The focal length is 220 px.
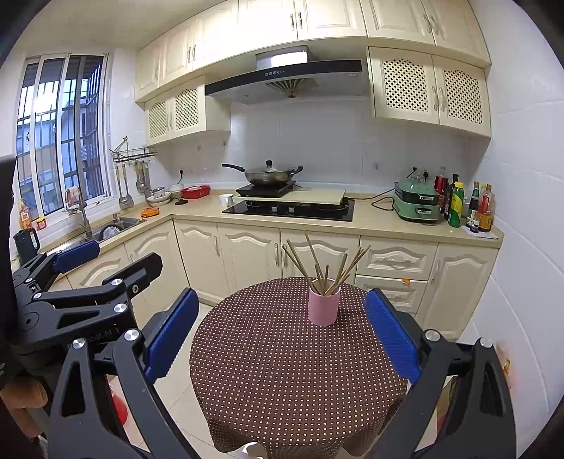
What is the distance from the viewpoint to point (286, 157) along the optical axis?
151.2 cm

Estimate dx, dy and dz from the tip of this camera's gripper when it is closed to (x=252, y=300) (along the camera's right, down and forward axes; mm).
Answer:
(-88, 179, 515)

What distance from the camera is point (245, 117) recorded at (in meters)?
1.49

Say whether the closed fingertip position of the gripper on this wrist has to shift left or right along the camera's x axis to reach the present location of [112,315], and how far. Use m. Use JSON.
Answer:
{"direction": "left", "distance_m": 0.085}

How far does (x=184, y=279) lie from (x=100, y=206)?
907mm

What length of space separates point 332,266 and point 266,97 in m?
1.20

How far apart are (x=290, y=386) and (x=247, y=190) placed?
1.07m

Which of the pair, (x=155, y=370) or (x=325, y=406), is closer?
(x=155, y=370)

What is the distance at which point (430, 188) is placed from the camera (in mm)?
904

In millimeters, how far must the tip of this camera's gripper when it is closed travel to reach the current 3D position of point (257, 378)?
382

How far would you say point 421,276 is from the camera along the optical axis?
905 mm

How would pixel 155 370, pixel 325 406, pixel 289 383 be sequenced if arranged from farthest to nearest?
1. pixel 289 383
2. pixel 325 406
3. pixel 155 370

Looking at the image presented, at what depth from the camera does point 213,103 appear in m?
1.31

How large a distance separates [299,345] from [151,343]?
47.1 centimetres

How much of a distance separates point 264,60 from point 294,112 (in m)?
0.47

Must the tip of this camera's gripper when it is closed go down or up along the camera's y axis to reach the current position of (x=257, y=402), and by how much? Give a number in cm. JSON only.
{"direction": "down", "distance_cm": 30.1}

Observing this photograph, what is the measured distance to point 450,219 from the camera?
2.952 feet

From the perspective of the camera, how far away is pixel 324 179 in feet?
4.85

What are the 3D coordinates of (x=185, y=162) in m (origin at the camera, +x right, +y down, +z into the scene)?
(-0.887, -0.640, 1.828)

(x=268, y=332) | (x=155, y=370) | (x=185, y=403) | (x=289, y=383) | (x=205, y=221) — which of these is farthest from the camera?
(x=205, y=221)

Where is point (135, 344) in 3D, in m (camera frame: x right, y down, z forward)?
(-0.061, 0.048, 0.067)

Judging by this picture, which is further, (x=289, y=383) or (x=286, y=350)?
(x=286, y=350)

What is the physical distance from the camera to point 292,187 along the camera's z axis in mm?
1414

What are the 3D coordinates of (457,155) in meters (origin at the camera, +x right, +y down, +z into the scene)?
(1.200, -0.509, 1.045)

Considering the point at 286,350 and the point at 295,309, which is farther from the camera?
the point at 295,309

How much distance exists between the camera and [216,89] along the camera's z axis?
0.99 metres

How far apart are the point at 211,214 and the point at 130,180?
914 millimetres
